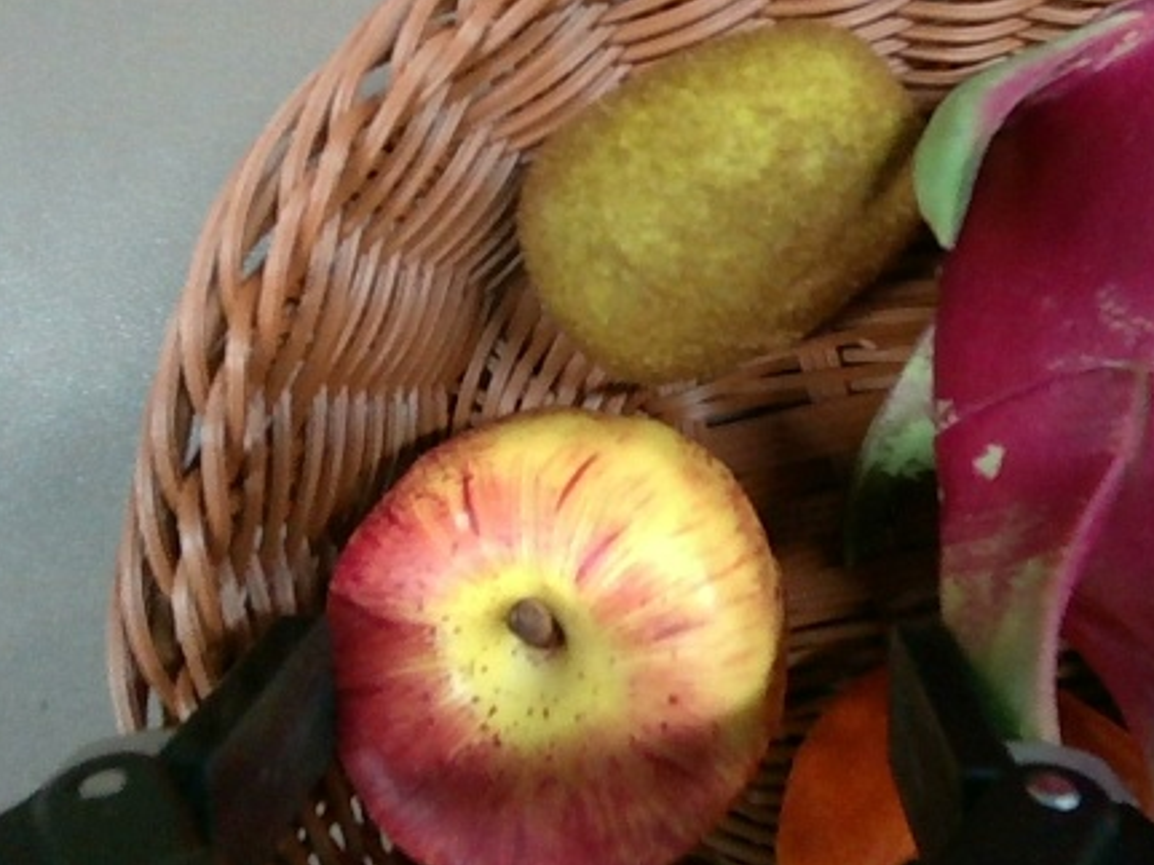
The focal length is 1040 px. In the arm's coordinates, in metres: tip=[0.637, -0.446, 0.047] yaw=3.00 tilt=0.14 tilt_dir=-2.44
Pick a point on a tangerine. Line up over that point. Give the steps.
Tangerine: pixel (850, 826)
Where the gripper would land: (615, 690)
Offset right in the picture ~ 0.036 m
Offset up in the picture ~ -0.019 m
Picture right, in the arm's axes = (cos(yaw), sin(yaw)) = (cos(3.00), sin(3.00)) = (-0.990, 0.141)
Picture up, in the arm's axes = (-sin(yaw), cos(yaw)) = (-0.141, -0.990)
Move = offset right * picture right + offset up * picture up = 0.036 * (-0.990, 0.141) + (-0.019) * (-0.141, -0.990) = (-0.033, 0.024) m
Goal = tip + move = (0.637, -0.446) + (-0.033, 0.024) = (0.604, -0.422) m
Distance to move = sqrt((-0.033)**2 + 0.024**2) = 0.041 m
Lined up before the move (within 0.02 m)? 0.041 >= 0.02, so no
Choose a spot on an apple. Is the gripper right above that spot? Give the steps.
Apple: pixel (550, 652)
Where the gripper would land: (615, 690)
Offset right in the picture ~ -0.009 m
Offset up in the picture ~ 0.013 m
Picture right, in the arm's axes = (cos(yaw), sin(yaw)) = (cos(3.00), sin(3.00)) = (-0.990, 0.141)
Picture up, in the arm's axes = (-sin(yaw), cos(yaw)) = (-0.141, -0.990)
Move = offset right * picture right + offset up * picture up = -0.009 * (-0.990, 0.141) + 0.013 * (-0.141, -0.990) = (0.007, -0.014) m
Goal = tip + move = (0.637, -0.446) + (0.007, -0.014) = (0.644, -0.460) m
Distance to move = sqrt(0.007**2 + (-0.014)**2) = 0.016 m
Lined up (within 0.02 m)? 0.016 < 0.02, so yes
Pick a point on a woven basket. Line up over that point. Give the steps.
Woven basket: pixel (354, 258)
Where the gripper would land: (615, 690)
Offset right in the picture ~ -0.038 m
Offset up in the picture ~ 0.069 m
Picture right, in the arm's axes = (cos(yaw), sin(yaw)) = (cos(3.00), sin(3.00)) = (-0.990, 0.141)
Picture up, in the arm's axes = (-sin(yaw), cos(yaw)) = (-0.141, -0.990)
Move = offset right * picture right + offset up * picture up = -0.038 * (-0.990, 0.141) + 0.069 * (-0.141, -0.990) = (0.028, -0.074) m
Goal = tip + move = (0.637, -0.446) + (0.028, -0.074) = (0.665, -0.520) m
Distance to move = sqrt(0.028**2 + (-0.074)**2) = 0.079 m
Lined up before the move (within 0.02 m)? 0.079 >= 0.02, so no
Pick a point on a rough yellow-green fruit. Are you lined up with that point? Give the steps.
Rough yellow-green fruit: pixel (718, 196)
Where the gripper would land: (615, 690)
Offset right in the picture ~ 0.016 m
Offset up in the picture ~ 0.076 m
Picture right, in the arm's axes = (cos(yaw), sin(yaw)) = (cos(3.00), sin(3.00)) = (-0.990, 0.141)
Picture up, in the arm's axes = (-sin(yaw), cos(yaw)) = (-0.141, -0.990)
Move = offset right * picture right + offset up * picture up = 0.016 * (-0.990, 0.141) + 0.076 * (-0.141, -0.990) = (-0.027, -0.073) m
Goal = tip + move = (0.637, -0.446) + (-0.027, -0.073) = (0.610, -0.519) m
Distance to move = sqrt((-0.027)**2 + (-0.073)**2) = 0.078 m
Lined up (within 0.02 m)? 0.078 >= 0.02, so no
